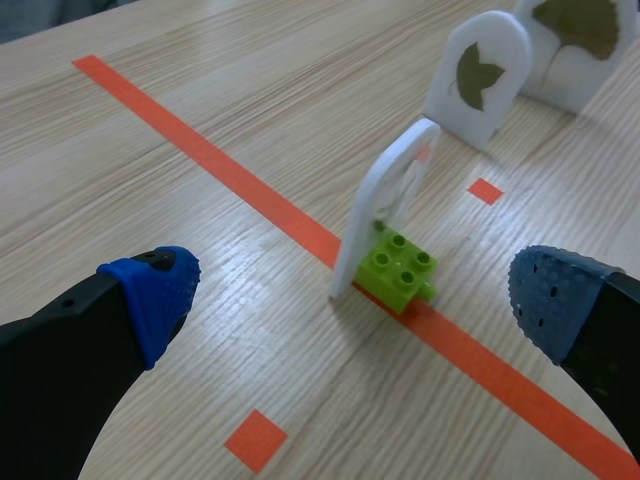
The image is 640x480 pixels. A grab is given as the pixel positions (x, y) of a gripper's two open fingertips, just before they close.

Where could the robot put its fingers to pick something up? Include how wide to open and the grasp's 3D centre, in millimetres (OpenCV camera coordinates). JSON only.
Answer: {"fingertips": [[358, 161], [432, 220]], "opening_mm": 45, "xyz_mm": [31, -26, 176]}

